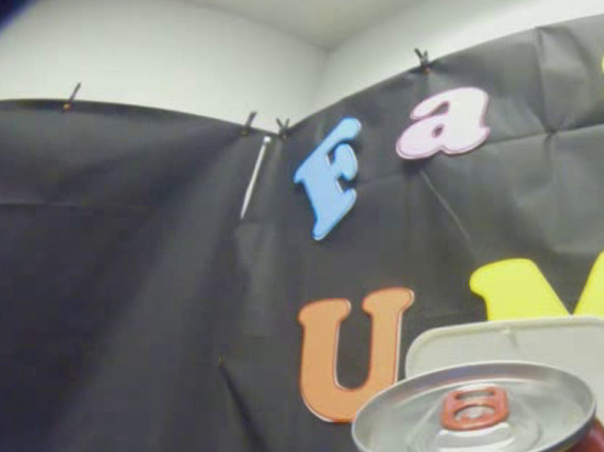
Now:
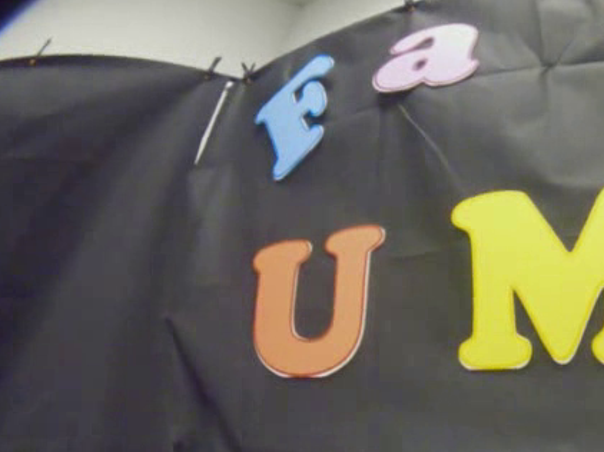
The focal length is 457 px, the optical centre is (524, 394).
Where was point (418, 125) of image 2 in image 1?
[438, 193]
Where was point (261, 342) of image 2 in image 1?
[306, 389]
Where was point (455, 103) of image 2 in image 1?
[470, 172]
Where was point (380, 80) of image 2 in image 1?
[402, 147]
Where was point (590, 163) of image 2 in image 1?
[588, 230]
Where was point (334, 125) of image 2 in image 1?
[365, 189]
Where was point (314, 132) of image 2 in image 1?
[347, 195]
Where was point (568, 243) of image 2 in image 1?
[570, 307]
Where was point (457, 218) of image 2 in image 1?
[474, 284]
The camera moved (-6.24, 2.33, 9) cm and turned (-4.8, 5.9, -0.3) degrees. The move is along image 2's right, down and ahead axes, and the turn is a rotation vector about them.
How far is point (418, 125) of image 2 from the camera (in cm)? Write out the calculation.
In image 1: (438, 193)
Lens distortion: too large to triangulate
Estimated depth ~ 67.2 cm
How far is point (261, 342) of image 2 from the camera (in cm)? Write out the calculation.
In image 1: (306, 389)
Lens distortion: too large to triangulate
Estimated depth ~ 78.5 cm
